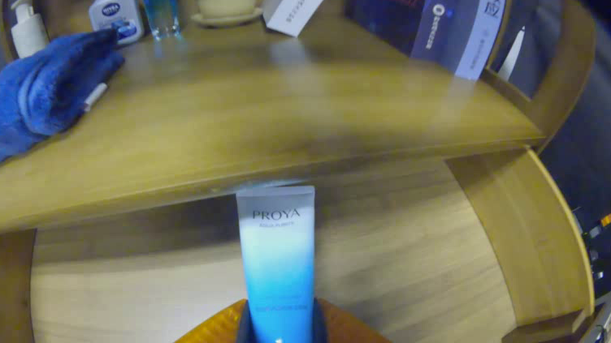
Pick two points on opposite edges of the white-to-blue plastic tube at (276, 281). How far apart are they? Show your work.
Actual size ≈ 3.5 cm
Edge pixels: (246, 281), (313, 281)
Size in pixels = 313 − 246 = 67 px
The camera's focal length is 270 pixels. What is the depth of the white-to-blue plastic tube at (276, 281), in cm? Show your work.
Distance = focal length × actual size / size in pixels = 270 × 3.5 / 67 = 14.1 cm
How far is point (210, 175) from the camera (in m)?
0.107
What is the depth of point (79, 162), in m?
0.112
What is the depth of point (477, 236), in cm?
22.0
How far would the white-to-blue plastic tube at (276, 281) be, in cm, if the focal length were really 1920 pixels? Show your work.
Distance = focal length × actual size / size in pixels = 1920 × 3.5 / 67 = 100.3 cm
